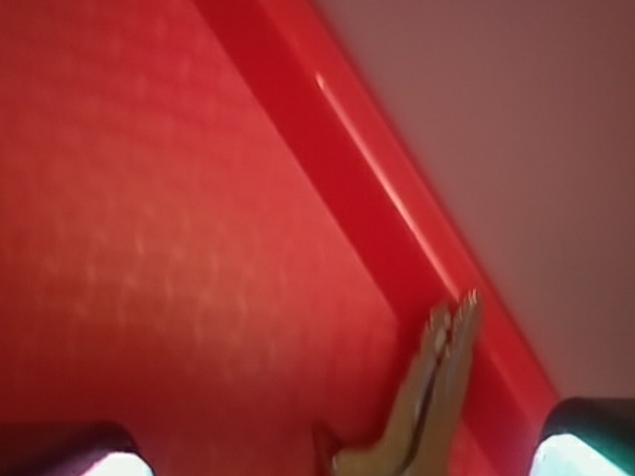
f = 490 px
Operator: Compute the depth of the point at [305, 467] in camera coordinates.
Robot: 10.7cm.
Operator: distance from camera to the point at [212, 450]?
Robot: 10.1cm.
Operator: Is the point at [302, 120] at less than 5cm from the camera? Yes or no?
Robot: No.
